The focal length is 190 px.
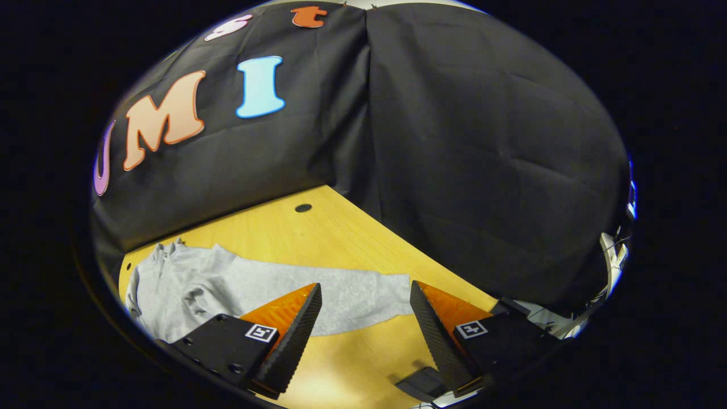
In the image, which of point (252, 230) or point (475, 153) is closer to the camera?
point (252, 230)

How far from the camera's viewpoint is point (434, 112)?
1.853 feet

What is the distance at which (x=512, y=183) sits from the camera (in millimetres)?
470

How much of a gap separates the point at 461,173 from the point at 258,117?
2.513 ft

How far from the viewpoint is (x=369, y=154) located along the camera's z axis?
83.8cm

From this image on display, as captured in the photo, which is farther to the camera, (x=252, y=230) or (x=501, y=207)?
(x=501, y=207)

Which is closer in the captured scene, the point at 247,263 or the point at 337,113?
the point at 247,263

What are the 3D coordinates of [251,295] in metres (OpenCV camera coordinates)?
(-0.195, 0.170, 0.236)

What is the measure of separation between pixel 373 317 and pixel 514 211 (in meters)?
0.619

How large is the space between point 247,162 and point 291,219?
11.19 inches

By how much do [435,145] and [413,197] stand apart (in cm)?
28.5

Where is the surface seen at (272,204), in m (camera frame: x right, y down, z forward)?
(-0.327, -0.018, 0.591)

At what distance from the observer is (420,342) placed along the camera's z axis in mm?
174

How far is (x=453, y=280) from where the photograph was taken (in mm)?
268

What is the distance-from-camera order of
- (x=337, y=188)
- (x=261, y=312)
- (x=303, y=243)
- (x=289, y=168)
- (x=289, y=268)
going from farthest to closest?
(x=337, y=188) → (x=289, y=168) → (x=303, y=243) → (x=289, y=268) → (x=261, y=312)

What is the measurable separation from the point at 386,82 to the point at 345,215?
0.699 m

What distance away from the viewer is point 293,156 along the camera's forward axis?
0.607 m

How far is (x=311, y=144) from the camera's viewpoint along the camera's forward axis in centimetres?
63.8

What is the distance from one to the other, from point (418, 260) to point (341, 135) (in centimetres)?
65.0

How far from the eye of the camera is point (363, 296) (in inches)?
10.24

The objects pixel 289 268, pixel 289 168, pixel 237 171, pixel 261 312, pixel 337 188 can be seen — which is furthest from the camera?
pixel 337 188

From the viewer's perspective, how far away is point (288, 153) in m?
0.589

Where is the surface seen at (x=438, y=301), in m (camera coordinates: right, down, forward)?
(0.050, 0.072, 0.102)
